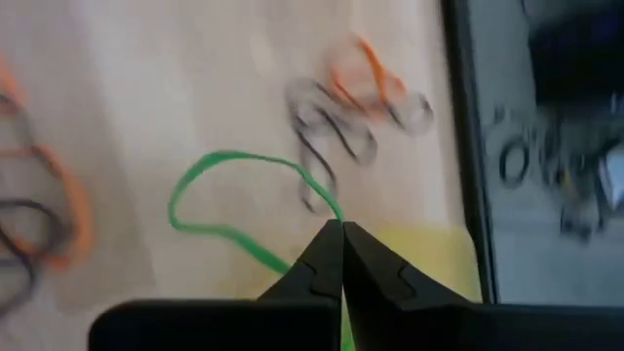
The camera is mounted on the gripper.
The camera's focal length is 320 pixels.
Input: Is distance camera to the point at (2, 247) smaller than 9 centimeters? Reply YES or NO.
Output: NO
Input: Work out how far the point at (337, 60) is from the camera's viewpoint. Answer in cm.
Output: 25.6
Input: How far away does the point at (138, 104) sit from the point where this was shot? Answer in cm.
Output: 18.8
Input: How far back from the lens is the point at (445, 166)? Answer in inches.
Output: 12.8
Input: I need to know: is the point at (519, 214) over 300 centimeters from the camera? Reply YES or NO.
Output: NO
